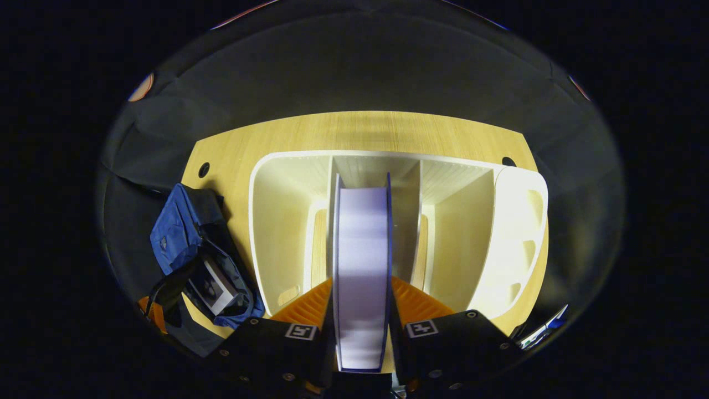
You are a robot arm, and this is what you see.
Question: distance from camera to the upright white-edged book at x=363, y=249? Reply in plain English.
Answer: Its depth is about 13.1 centimetres.

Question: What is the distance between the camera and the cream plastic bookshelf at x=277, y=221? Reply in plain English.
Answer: About 22.3 centimetres from the camera.

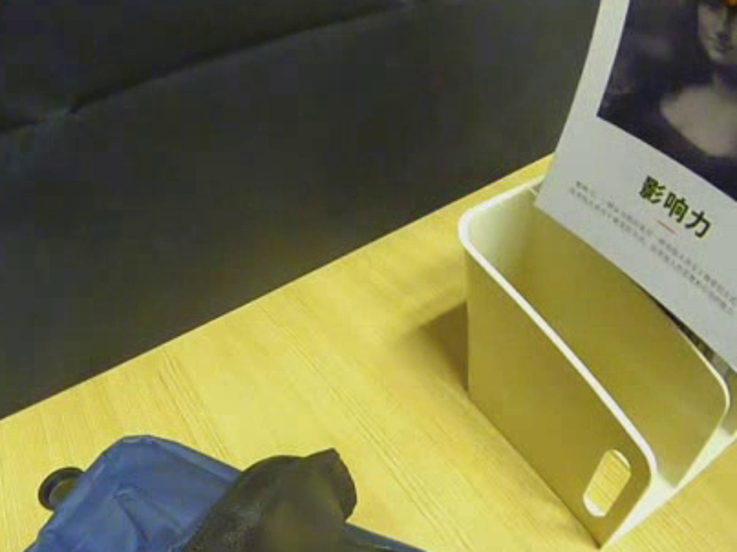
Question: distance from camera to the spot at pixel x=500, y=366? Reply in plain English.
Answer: Its depth is about 46.5 centimetres.

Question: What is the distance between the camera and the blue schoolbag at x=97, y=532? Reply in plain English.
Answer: About 33.1 centimetres from the camera.

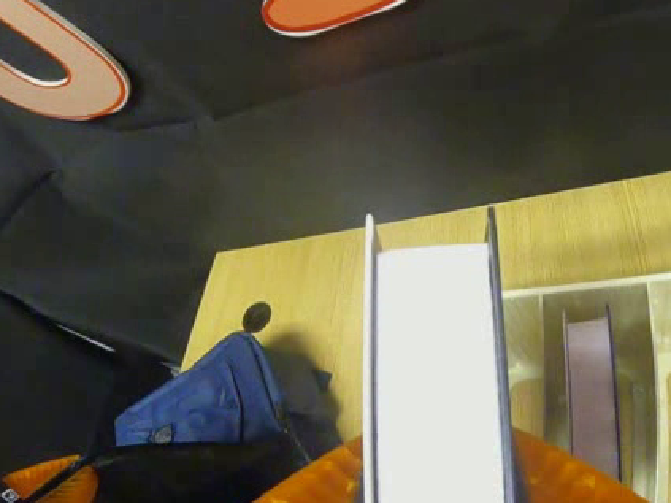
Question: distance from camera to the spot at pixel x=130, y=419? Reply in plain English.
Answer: Its depth is about 63.1 centimetres.

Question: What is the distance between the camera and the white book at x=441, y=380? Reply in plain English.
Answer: About 13.0 centimetres from the camera.

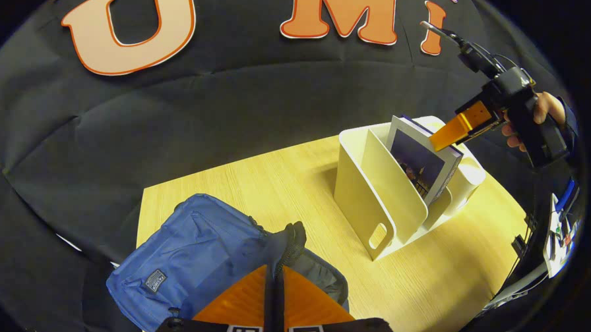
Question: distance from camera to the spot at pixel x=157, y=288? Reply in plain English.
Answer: Its depth is about 23.9 centimetres.

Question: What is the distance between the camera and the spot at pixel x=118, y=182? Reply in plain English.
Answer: About 46.3 centimetres from the camera.

